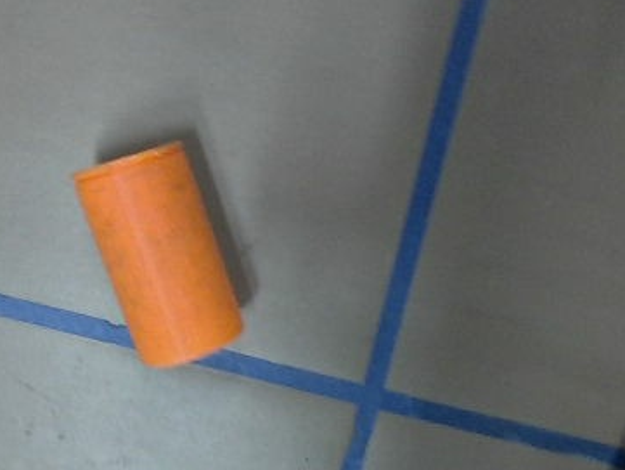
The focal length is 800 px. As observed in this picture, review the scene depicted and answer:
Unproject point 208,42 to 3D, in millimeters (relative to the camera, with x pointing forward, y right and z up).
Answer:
(327, -41, 76)

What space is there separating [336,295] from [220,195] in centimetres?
6.5

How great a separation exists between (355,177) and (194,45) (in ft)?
0.27

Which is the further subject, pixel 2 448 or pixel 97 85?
pixel 2 448

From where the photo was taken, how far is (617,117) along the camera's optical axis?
0.34 m

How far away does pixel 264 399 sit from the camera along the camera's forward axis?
350mm

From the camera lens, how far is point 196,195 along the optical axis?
333 millimetres

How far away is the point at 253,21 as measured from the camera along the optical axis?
0.33 m

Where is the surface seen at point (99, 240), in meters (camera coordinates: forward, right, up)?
(0.330, -0.087, -0.002)

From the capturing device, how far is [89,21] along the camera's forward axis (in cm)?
32.4

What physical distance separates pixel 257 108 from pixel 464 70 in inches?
3.35

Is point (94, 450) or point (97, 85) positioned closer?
point (97, 85)

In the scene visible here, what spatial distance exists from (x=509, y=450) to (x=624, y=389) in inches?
2.24

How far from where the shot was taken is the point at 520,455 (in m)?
0.36

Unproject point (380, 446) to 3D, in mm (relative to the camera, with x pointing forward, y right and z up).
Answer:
(356, 31, -95)

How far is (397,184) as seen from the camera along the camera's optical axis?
337 mm

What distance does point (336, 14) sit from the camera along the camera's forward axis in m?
0.33

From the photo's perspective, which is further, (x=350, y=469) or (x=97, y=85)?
(x=350, y=469)

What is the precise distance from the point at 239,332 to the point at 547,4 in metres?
0.18

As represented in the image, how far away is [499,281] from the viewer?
345 mm

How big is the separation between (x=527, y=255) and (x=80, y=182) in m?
0.19
